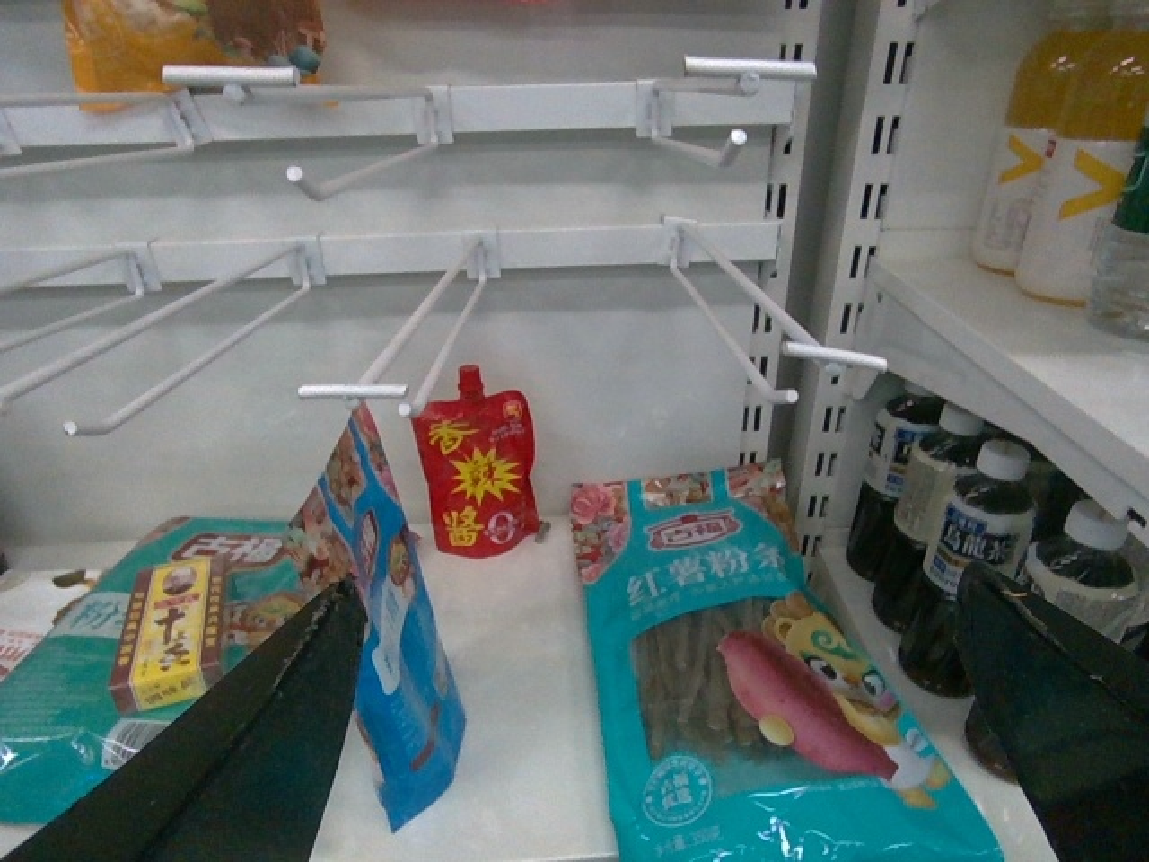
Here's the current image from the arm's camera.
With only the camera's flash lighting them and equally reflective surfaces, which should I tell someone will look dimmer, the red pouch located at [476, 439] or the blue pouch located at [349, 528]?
the red pouch
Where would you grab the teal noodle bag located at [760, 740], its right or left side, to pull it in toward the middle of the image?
left
